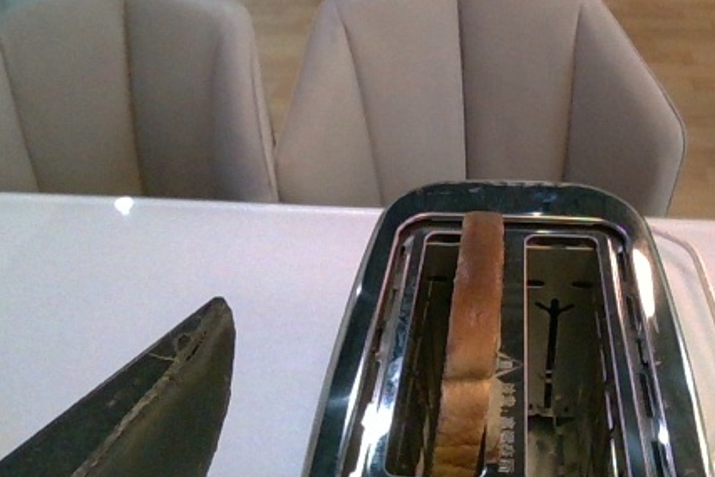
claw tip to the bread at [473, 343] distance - 6.2 inches
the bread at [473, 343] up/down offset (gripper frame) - down 4.4 inches
